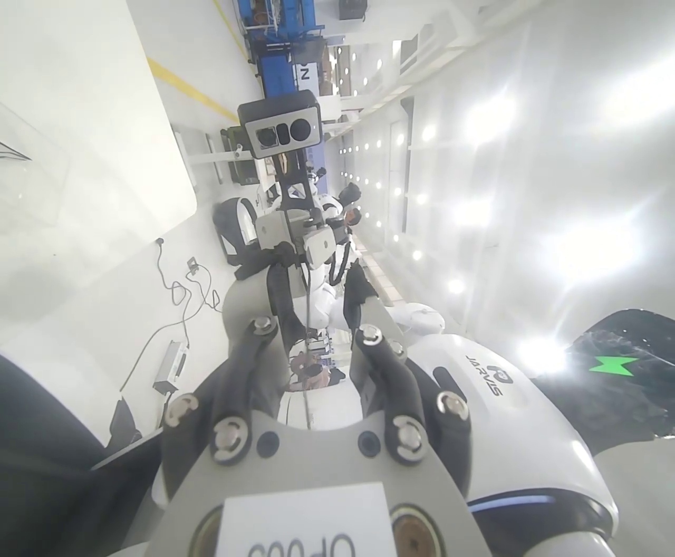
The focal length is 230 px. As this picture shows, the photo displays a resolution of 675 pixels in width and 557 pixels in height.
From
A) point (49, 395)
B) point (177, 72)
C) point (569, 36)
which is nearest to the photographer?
point (49, 395)

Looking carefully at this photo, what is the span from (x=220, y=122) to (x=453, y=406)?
3.419 metres

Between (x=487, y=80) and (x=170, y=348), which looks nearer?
(x=170, y=348)

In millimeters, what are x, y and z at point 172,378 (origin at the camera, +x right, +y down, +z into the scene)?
(-849, 568, 1310)

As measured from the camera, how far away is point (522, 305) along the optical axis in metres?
4.390

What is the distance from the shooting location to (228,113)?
3000mm

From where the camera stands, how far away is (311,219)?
19.9cm

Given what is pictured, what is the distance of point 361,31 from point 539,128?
148.86 inches

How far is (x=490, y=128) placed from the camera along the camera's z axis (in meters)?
4.353

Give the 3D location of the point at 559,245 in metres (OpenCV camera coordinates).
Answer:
(3.735, -0.505, 3.738)

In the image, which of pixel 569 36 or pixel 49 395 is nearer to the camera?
pixel 49 395

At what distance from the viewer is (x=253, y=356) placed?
0.281 ft

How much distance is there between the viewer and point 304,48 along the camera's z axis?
4838mm

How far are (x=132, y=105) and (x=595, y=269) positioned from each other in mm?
5193

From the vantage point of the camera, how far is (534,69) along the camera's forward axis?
12.002 ft

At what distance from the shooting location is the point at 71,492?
0.462 meters

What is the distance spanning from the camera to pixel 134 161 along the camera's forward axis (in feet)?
1.385

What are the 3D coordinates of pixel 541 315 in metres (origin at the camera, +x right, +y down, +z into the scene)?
(3.806, 0.673, 4.134)

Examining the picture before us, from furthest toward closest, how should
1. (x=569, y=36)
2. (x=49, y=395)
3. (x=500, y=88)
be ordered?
(x=500, y=88) → (x=569, y=36) → (x=49, y=395)

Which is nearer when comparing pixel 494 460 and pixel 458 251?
pixel 494 460

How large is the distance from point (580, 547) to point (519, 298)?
5.345 m

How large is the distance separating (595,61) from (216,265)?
5.371 metres

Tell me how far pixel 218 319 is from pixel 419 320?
1904 mm
